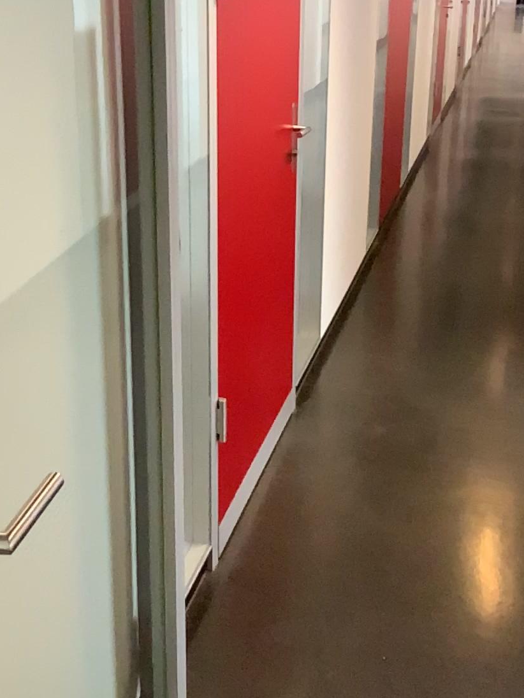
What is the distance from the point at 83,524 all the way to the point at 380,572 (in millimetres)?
1189

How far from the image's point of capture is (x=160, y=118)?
5.46ft

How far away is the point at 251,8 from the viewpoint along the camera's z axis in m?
2.56

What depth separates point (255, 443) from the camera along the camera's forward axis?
3157mm

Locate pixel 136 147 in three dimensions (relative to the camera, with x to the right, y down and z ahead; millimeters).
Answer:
(-206, -331, 1654)

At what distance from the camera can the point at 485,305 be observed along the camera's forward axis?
4682 mm

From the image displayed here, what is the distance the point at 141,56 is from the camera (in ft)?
5.28

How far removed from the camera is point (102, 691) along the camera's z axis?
2009 millimetres

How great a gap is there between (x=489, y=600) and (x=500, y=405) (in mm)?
1199

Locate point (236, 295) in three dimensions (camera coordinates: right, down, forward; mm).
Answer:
(-67, -144, 2728)

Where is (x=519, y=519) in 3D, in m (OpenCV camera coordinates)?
(0.76, 0.50, 3.03)

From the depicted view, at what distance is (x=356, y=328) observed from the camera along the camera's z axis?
4406mm

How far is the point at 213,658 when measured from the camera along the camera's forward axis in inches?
97.4

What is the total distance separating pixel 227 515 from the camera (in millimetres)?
2926

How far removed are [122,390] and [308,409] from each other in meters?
1.92

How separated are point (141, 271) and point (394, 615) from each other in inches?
51.3
